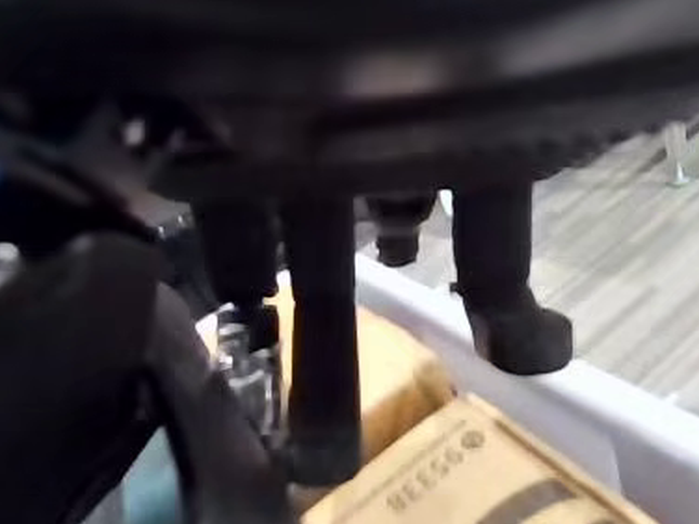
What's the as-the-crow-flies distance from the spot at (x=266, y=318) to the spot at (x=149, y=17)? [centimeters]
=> about 7.6 centimeters
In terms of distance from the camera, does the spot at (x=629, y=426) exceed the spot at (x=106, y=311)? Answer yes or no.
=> yes
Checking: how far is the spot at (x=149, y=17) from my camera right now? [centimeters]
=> about 4.8 centimeters
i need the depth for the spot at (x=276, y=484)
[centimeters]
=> about 8.9 centimeters
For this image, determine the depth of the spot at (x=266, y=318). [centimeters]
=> about 11.6 centimeters
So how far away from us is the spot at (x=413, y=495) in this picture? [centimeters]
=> about 18.8 centimeters
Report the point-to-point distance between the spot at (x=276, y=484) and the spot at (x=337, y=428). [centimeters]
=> about 1.8 centimeters
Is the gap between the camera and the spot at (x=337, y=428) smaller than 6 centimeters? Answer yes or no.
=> no
